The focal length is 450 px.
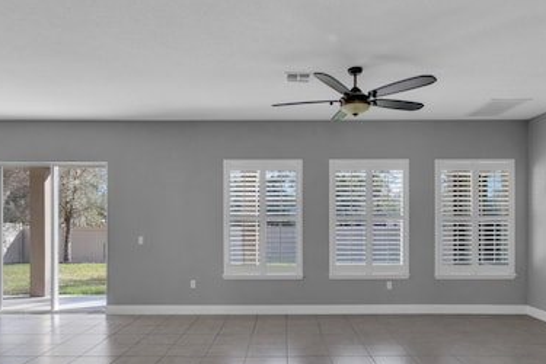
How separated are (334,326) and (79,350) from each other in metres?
3.00

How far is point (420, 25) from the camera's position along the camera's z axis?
139 inches

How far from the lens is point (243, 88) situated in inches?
203

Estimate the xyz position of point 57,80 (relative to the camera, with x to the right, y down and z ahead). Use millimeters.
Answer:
(-2247, -1035, 4923)

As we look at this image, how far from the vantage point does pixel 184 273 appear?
6566 millimetres

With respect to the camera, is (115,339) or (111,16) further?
(115,339)

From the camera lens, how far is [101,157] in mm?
6803

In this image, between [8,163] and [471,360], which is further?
[8,163]

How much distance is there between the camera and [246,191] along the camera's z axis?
22.0ft

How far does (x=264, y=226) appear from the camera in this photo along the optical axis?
21.8 feet

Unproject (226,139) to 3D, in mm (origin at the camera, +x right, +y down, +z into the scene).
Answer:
(-677, -605, 6767)

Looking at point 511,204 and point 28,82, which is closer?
point 28,82

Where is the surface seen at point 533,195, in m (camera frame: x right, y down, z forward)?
(3.72, 0.21, 6.41)

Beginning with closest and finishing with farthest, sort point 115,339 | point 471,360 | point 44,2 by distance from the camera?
point 44,2
point 471,360
point 115,339

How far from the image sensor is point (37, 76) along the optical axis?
4.78 m

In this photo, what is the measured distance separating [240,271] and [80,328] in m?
2.24

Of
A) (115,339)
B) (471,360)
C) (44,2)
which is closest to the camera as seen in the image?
(44,2)

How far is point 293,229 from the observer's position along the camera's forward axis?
21.8ft

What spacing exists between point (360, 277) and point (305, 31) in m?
3.98

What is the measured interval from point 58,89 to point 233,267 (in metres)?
3.19

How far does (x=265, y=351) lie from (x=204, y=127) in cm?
350

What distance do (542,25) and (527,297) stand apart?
14.4 feet

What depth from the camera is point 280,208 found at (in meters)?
6.65
